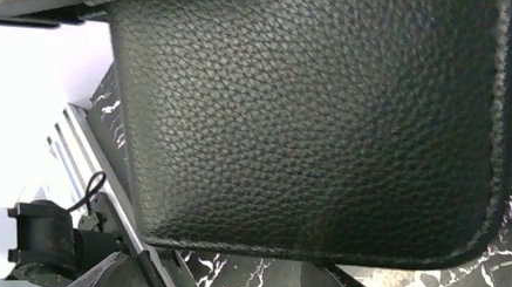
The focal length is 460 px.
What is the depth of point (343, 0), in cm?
10.2
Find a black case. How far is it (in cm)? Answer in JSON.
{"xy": [315, 104], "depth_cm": 10.9}
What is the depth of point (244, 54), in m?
0.113
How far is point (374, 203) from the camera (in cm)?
10.9
